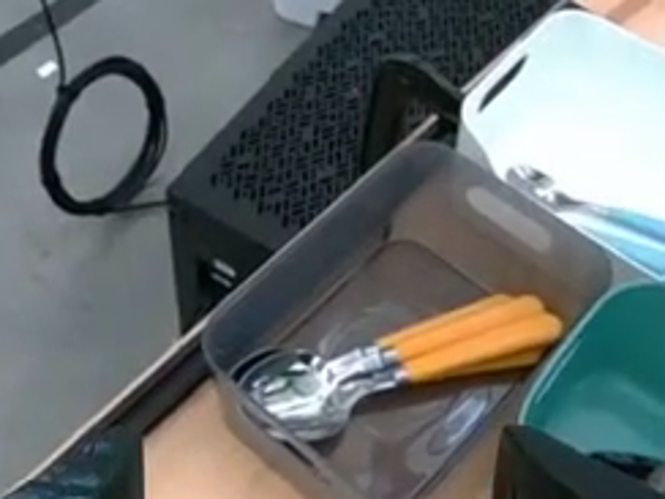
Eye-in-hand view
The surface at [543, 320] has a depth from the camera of 52.7 cm.
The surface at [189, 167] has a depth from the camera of 93.9 cm.
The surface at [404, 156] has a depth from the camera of 51.9 cm.
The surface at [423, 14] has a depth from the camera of 111.0 cm.
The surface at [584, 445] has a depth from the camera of 50.7 cm.
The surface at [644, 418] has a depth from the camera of 52.0 cm.
